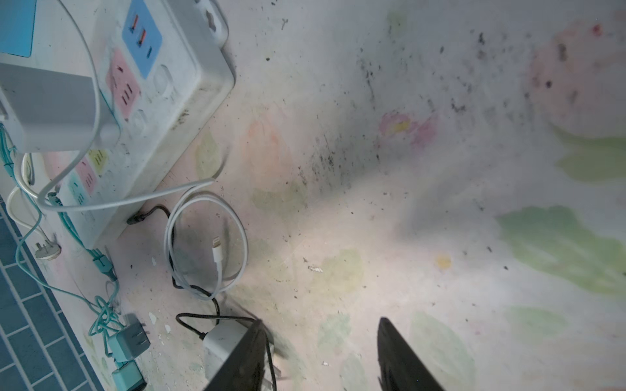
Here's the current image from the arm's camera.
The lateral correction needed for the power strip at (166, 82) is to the left.
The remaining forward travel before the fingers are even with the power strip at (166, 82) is 94 mm.
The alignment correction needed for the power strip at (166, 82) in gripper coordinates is 97 mm left and 89 mm up.
